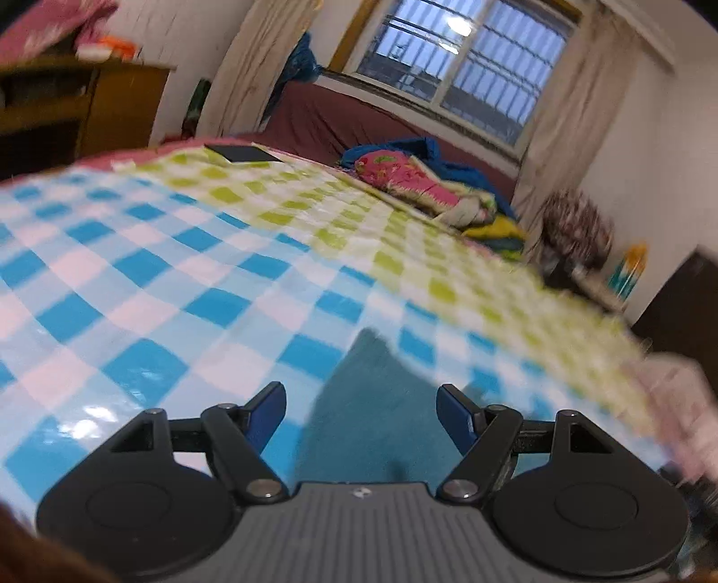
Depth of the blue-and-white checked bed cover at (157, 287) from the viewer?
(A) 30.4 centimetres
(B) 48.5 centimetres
(A)
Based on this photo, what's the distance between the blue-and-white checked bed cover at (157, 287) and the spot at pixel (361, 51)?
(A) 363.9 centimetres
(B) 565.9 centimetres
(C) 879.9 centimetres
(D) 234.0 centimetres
(D)
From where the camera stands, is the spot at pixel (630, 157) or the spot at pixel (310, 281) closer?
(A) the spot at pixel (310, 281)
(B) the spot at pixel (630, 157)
(A)
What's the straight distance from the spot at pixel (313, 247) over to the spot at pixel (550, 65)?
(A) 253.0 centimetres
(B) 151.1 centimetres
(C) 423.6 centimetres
(A)
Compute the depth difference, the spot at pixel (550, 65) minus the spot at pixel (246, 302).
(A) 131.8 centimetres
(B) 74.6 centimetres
(A)
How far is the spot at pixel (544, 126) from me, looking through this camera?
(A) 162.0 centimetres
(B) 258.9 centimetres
(A)
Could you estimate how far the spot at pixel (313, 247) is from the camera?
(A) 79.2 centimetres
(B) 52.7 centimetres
(B)
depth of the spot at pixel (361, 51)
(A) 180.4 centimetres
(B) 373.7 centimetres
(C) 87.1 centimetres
(A)
